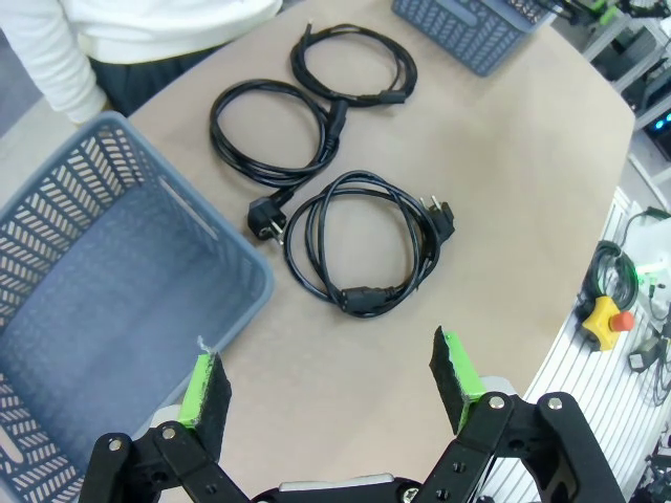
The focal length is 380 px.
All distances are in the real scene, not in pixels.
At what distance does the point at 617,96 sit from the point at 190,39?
84.9cm

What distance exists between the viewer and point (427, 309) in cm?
41.8

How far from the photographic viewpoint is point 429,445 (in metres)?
0.38

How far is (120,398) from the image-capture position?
32.8 cm

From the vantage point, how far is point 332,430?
0.36 m

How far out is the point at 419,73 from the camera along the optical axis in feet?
1.67

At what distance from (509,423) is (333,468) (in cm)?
32.0

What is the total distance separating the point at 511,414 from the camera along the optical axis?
0.301ft

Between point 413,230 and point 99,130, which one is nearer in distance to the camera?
point 99,130

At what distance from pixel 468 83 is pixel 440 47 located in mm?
78

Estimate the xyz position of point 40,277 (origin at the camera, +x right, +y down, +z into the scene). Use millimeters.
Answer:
(-330, 22, 330)

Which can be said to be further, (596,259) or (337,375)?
(596,259)

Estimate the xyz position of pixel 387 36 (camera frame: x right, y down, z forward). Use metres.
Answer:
(0.077, -0.343, 0.518)

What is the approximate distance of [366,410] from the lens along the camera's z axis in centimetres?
37.7

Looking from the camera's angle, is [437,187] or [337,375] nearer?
[337,375]

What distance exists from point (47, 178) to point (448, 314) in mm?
435

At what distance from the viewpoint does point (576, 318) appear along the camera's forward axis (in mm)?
625

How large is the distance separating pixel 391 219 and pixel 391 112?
154mm

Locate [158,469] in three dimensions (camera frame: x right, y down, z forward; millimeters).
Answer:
(-50, 59, 86)

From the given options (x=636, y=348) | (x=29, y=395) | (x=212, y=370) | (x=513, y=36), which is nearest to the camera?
(x=212, y=370)

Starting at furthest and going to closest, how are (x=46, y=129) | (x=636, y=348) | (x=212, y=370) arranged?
(x=46, y=129)
(x=636, y=348)
(x=212, y=370)

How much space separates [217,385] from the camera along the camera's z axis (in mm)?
125

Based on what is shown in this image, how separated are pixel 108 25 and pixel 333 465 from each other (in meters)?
0.59
